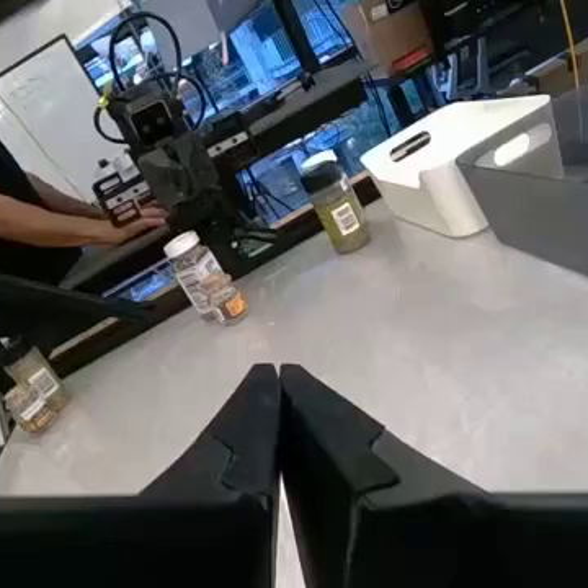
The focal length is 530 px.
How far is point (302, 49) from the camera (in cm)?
140.5
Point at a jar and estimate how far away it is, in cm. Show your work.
Pixel: (325, 182)
Edge pixels: (312, 156), (358, 247)
Apparent size = √((358 - 312)² + (247 - 156)²) = 102 px
True size ≈ 12.5 cm
Depth = focal length × true size / apparent size = 530 × 12.5 / 102 = 65.0 cm
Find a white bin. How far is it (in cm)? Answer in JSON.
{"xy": [420, 180], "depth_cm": 51.0}
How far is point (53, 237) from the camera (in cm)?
97.5
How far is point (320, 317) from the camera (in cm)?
53.8
